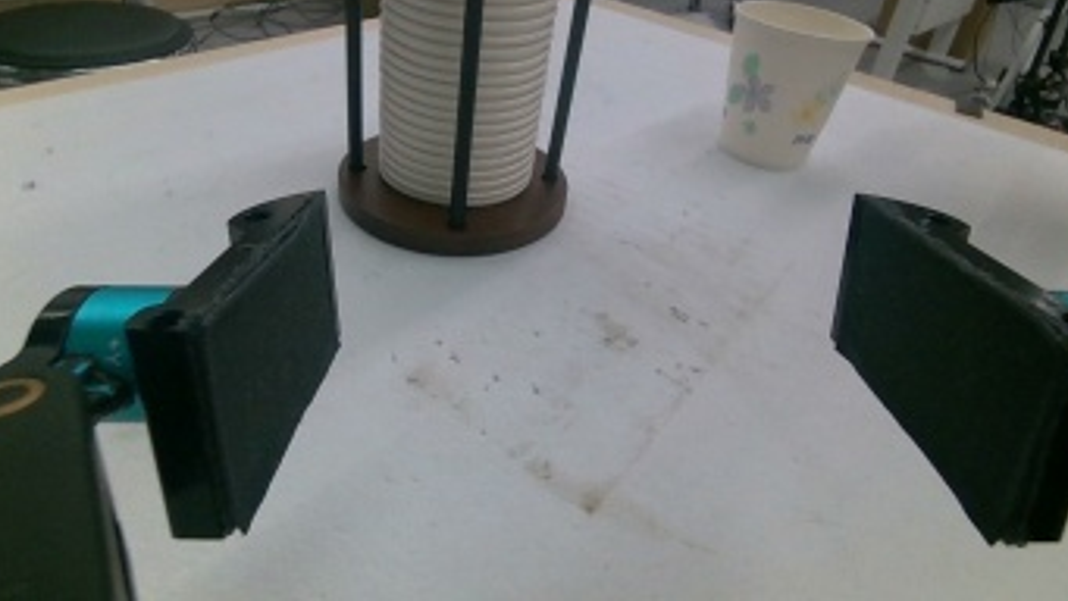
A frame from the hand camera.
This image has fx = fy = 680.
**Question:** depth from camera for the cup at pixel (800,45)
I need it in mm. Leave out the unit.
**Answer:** 352

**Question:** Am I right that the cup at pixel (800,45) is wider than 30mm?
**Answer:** Yes

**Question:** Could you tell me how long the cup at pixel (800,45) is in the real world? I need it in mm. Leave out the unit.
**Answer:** 96

